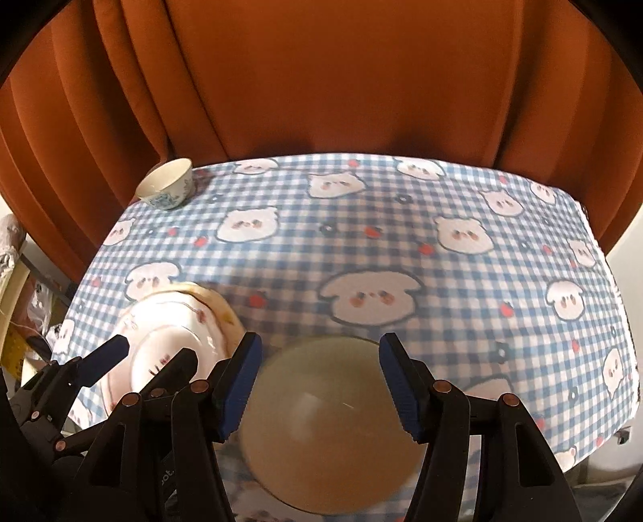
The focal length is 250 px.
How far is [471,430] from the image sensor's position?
61 mm

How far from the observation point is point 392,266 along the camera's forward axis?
30.6 centimetres

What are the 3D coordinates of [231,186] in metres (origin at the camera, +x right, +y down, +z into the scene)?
(-0.172, -0.173, 0.439)

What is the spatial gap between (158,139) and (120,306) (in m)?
0.35

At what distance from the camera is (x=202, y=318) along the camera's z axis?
226 millimetres

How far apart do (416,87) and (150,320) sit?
0.54 m

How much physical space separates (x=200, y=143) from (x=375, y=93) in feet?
1.23

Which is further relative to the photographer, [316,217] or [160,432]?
[316,217]

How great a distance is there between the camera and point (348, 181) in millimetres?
417

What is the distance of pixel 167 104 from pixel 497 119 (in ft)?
2.14

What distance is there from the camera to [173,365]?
11.7cm

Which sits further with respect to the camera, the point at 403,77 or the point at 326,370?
the point at 403,77

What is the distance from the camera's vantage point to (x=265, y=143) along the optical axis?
463 millimetres

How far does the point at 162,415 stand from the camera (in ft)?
0.21

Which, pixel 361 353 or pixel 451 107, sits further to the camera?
pixel 451 107

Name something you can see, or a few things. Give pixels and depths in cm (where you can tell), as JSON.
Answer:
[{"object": "plain cream bowl", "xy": [321, 425]}, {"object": "flowered plate", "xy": [173, 329], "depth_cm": 23.8}]

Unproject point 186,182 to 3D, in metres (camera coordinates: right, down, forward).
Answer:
(-0.243, -0.170, 0.383)

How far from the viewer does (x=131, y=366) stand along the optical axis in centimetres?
21.4
